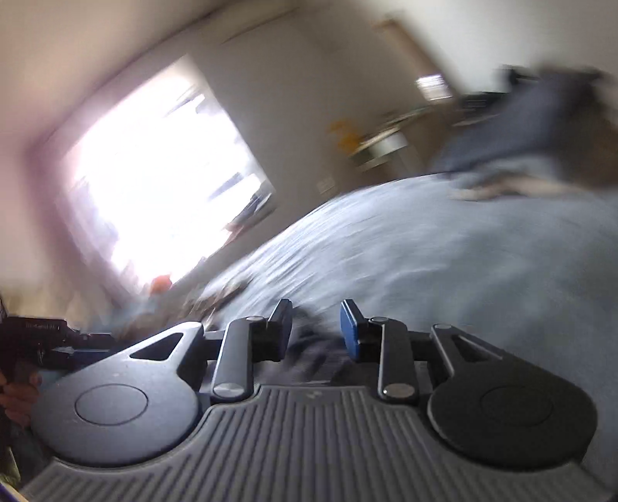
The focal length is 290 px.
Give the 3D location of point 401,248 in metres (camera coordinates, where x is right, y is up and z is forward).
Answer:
(0.126, -0.006, 0.410)

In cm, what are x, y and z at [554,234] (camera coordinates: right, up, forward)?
(21.5, 0.9, 19.4)

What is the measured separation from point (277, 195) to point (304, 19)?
1696mm

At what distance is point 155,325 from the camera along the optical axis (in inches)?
27.09

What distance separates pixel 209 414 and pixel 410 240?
403 mm

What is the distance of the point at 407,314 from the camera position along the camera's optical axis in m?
0.254

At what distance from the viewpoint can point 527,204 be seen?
0.891 ft

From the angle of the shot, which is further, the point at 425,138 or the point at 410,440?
the point at 425,138

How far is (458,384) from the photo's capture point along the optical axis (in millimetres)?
58

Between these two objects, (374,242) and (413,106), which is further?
(413,106)

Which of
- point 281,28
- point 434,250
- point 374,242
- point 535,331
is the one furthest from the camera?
point 281,28

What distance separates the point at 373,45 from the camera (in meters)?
1.733

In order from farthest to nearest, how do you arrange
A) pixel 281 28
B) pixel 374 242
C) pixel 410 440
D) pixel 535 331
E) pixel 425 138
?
pixel 281 28 > pixel 425 138 > pixel 374 242 > pixel 535 331 > pixel 410 440

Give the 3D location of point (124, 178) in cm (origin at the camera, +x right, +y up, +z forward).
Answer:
(-179.5, 61.7, 225.0)

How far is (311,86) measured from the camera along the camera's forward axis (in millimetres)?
2160

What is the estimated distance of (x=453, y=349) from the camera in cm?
7.3

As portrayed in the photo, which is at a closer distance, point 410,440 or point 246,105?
point 410,440

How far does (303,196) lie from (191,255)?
1136mm

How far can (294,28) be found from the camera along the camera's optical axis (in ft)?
6.805

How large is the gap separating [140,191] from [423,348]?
9.198 ft

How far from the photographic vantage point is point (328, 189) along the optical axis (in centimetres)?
227.7

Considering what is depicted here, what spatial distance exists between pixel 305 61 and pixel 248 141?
0.865 metres

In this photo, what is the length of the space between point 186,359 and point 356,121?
2392 mm
